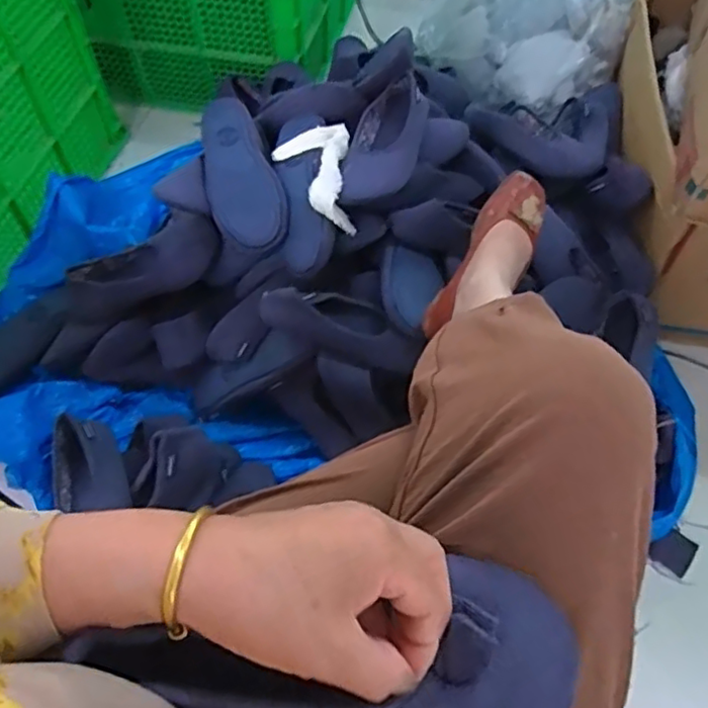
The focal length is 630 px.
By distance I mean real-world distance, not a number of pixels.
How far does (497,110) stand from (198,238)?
1.887 ft

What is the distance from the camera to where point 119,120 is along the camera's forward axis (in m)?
1.374

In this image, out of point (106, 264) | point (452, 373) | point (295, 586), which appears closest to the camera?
point (295, 586)

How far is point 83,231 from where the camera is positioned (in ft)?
3.622

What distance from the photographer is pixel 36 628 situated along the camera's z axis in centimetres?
26.1

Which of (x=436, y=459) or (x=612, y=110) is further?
(x=612, y=110)

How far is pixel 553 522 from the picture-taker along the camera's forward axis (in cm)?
33.8

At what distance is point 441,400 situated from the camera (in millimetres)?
431

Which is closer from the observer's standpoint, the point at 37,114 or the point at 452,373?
the point at 452,373

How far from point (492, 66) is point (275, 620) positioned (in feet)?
4.349

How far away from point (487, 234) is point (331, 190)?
215mm

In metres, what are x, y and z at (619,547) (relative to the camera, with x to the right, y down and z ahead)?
(0.142, 0.104, 0.338)

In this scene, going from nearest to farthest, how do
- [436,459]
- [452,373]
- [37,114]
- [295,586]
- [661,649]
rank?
1. [295,586]
2. [436,459]
3. [452,373]
4. [661,649]
5. [37,114]

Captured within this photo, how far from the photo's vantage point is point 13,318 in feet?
3.442

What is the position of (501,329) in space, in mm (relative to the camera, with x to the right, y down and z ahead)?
(102, -17, 440)

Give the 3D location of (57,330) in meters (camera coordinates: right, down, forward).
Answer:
(-0.491, -0.039, 1.037)

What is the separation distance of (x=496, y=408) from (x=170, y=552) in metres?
0.209

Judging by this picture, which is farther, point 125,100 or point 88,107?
point 125,100

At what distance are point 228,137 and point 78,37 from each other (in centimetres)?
50.2

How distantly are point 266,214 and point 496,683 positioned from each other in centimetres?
69.7

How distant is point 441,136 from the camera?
971 millimetres

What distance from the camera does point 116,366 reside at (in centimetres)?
100.4

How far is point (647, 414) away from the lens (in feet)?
1.181
